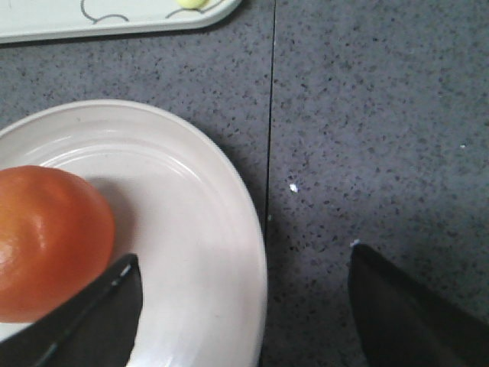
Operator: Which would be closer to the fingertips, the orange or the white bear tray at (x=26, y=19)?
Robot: orange
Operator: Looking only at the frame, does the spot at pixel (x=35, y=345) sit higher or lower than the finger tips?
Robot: lower
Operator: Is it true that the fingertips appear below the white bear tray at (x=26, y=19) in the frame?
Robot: yes
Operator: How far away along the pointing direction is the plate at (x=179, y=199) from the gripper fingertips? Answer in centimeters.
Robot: 7.8
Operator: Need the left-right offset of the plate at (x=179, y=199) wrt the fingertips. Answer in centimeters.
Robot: 3.6 left
